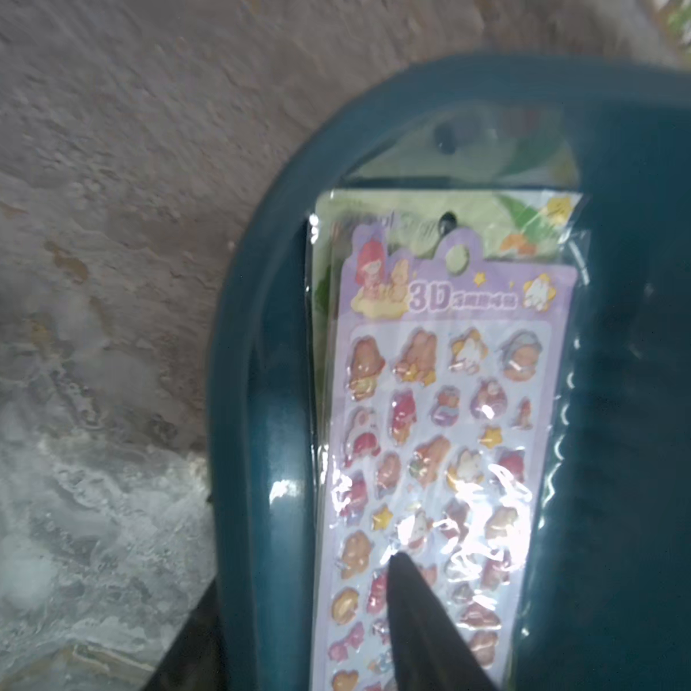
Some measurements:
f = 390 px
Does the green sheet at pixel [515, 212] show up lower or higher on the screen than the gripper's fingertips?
Higher.
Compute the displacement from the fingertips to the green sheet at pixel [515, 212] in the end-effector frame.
Right: 5.5 centimetres, up: 7.2 centimetres, forward: 5.1 centimetres.
